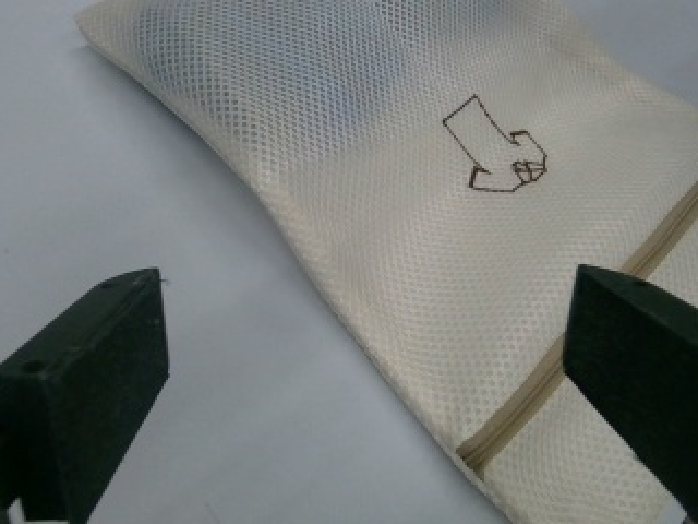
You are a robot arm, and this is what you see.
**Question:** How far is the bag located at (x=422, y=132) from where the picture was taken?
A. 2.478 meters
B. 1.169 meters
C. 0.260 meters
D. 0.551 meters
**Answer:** C

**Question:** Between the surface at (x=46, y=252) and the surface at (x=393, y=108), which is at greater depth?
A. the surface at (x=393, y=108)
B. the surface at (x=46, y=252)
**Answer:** A

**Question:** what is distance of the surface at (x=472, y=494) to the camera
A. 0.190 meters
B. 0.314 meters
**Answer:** A

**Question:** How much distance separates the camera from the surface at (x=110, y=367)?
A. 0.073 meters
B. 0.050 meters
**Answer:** A

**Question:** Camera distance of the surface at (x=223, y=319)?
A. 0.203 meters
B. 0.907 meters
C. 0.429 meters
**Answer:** A

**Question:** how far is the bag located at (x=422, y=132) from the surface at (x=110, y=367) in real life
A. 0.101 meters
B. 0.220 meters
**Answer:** B

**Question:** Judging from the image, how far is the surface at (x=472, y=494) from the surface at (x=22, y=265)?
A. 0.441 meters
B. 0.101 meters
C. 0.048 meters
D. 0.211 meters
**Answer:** D

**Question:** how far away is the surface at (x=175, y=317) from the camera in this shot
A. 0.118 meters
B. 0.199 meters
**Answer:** B

